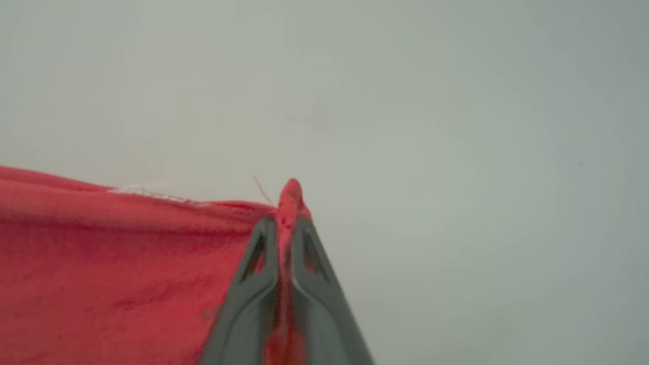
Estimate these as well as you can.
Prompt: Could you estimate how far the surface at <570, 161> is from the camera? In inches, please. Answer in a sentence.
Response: The surface at <570, 161> lies at roughly 12.1 in from the camera.

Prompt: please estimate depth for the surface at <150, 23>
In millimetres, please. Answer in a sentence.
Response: Measured from the camera, the surface at <150, 23> is 280 mm away.

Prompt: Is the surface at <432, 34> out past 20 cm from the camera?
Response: Yep

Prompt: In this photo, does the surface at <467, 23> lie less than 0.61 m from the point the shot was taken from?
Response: Yep

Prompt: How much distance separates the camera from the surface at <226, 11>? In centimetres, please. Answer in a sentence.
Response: From the viewpoint of this photo, the surface at <226, 11> is 28.4 cm away.

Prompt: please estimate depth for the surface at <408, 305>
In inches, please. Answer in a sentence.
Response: In camera coordinates, the surface at <408, 305> has a depth of 12.3 in.

